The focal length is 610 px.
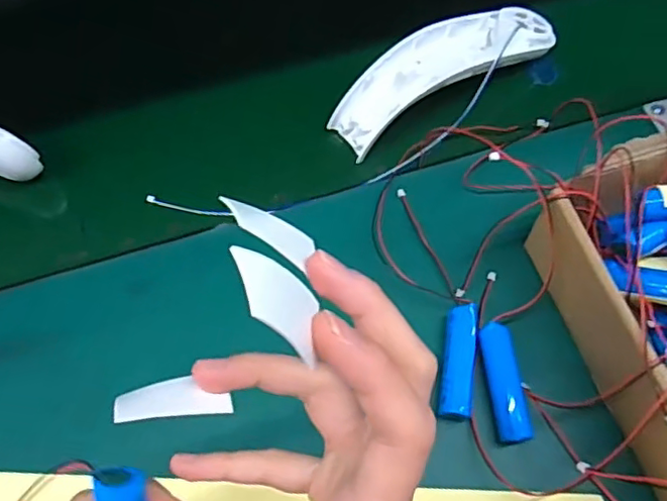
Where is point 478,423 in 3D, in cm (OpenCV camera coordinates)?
(8.6, 10.2, 36.1)

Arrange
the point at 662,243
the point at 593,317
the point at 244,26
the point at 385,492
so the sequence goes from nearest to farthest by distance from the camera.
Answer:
the point at 385,492 < the point at 593,317 < the point at 662,243 < the point at 244,26

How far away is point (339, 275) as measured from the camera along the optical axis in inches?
7.66

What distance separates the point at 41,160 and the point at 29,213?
0.045 m

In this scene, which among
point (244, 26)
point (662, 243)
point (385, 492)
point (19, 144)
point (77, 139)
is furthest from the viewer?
point (244, 26)

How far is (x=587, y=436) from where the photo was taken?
364 mm

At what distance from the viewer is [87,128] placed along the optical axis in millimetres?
482

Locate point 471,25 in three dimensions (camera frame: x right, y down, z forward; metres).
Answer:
(0.110, -0.179, 0.490)

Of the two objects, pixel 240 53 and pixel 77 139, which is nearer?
pixel 77 139

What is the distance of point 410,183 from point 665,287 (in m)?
0.174

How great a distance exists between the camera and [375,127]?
0.447m

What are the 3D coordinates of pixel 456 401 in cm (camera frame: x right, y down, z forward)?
(7.1, 8.7, 35.3)

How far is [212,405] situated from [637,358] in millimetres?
217

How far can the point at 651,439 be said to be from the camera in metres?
0.334

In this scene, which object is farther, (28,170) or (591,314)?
(28,170)

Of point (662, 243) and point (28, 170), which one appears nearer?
point (662, 243)

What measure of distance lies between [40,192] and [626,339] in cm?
42.2

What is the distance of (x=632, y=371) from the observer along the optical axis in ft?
1.020

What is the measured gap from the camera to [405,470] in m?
0.170

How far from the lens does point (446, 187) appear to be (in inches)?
17.22

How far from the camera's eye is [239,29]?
1177 millimetres

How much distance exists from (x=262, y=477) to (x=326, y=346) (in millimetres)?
98
